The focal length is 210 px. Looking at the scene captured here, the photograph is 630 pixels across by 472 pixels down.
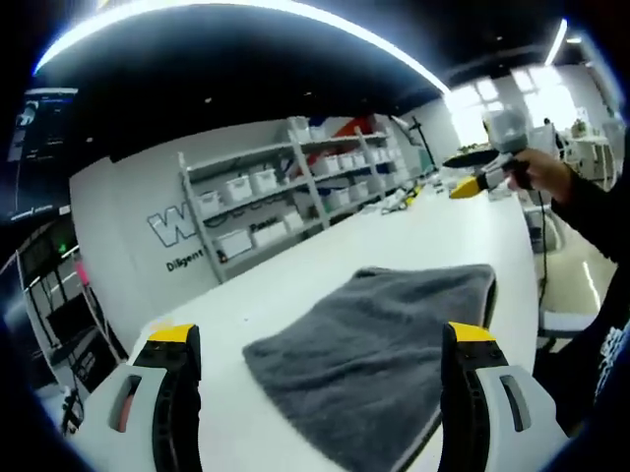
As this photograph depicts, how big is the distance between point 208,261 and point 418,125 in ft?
9.650

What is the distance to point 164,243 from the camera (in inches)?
81.74

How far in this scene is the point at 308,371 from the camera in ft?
0.825

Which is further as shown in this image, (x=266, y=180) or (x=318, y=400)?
(x=266, y=180)

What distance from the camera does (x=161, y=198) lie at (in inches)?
82.34

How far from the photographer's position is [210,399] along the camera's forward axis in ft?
0.758

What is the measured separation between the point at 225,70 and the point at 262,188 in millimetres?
1552

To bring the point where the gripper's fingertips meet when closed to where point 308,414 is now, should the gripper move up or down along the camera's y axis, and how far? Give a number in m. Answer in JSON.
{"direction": "down", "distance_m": 0.156}

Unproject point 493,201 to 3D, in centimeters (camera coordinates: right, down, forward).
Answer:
(70.2, -13.9, 61.6)

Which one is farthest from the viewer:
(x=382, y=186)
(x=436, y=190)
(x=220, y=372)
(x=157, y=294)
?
(x=382, y=186)

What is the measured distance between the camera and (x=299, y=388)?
22.1 centimetres

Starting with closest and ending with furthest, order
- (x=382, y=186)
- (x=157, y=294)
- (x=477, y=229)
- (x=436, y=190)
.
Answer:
1. (x=477, y=229)
2. (x=436, y=190)
3. (x=157, y=294)
4. (x=382, y=186)

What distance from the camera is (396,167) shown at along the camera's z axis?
14.583 feet

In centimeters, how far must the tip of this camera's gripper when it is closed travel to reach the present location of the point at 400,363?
16.4

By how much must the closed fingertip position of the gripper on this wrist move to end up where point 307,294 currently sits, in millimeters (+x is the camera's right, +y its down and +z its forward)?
(-26, 105, 418)

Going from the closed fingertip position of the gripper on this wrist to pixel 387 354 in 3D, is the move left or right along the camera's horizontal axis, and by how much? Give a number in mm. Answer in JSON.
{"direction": "right", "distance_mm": 90}

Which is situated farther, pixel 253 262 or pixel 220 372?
pixel 253 262

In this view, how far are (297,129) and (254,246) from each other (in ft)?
5.768

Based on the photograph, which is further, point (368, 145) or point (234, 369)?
point (368, 145)

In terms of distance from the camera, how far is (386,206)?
4.033 feet

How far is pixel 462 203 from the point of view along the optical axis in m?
0.775

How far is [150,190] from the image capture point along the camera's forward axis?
6.517 ft

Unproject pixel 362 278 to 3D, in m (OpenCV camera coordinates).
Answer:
(0.105, 0.102, 0.485)

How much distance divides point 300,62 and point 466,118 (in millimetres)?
4468

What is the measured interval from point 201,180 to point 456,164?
2780mm

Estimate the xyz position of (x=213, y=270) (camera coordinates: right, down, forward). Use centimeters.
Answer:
(-134.2, 44.8, 242.1)

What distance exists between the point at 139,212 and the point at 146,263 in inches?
24.64
